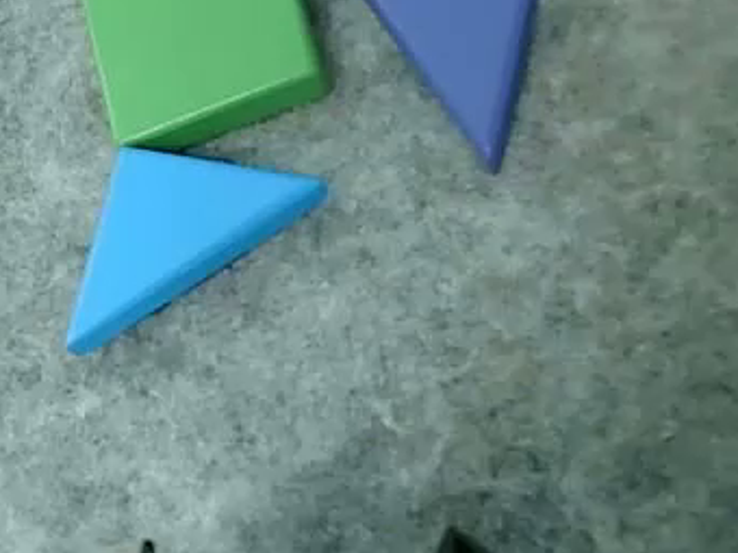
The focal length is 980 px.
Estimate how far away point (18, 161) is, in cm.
16.6
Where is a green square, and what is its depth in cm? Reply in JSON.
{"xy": [202, 18], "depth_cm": 15.1}
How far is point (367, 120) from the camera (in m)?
0.152
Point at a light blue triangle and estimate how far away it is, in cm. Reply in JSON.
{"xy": [172, 235], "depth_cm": 14.8}
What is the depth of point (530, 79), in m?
0.147
